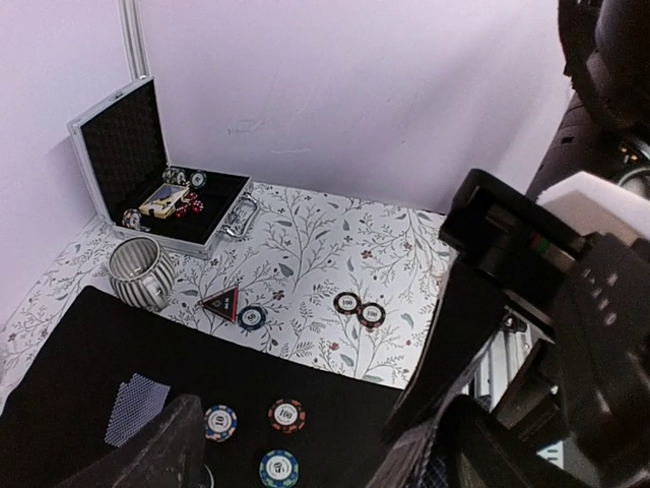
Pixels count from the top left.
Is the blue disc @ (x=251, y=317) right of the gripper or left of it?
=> left
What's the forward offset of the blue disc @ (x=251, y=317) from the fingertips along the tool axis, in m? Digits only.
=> 0.315
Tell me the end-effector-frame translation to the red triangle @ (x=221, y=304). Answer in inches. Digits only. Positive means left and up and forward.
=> (5.8, -8.1, 13.1)
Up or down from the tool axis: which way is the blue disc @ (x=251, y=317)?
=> down
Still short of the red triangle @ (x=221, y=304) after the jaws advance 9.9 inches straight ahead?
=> yes
